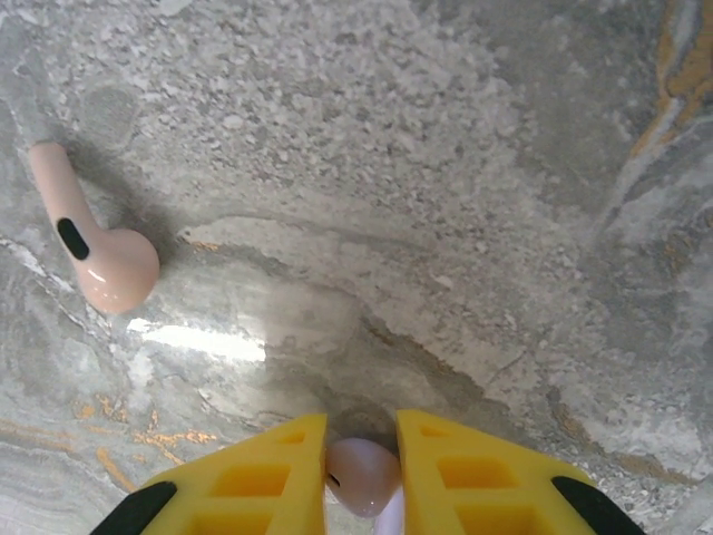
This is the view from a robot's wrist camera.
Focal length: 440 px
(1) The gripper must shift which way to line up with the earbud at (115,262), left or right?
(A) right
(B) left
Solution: B
